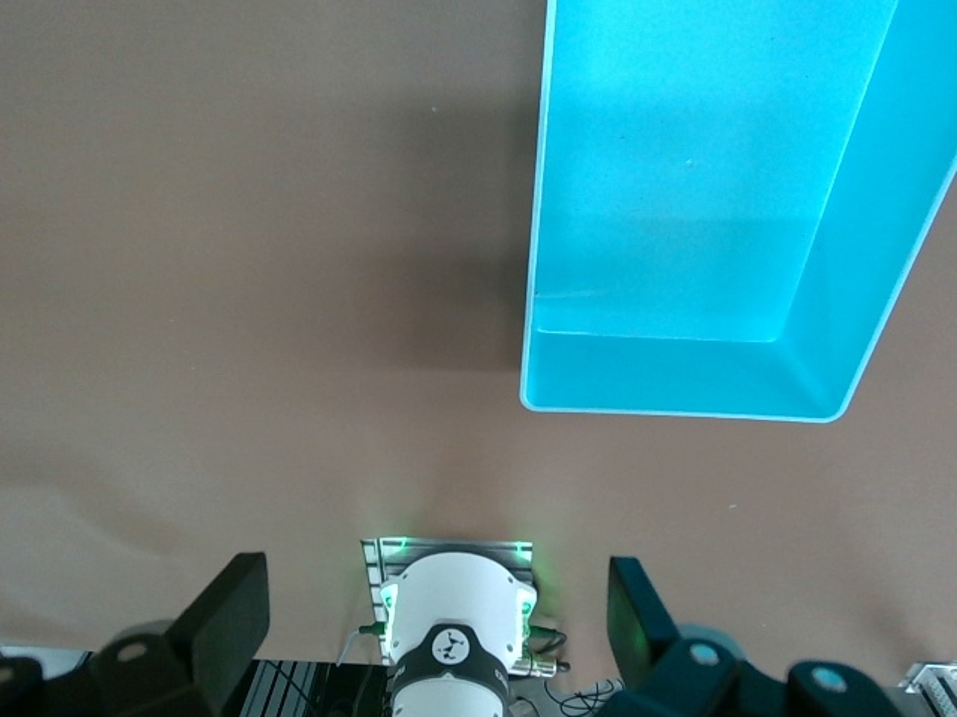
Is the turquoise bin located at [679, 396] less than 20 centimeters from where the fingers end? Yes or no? no
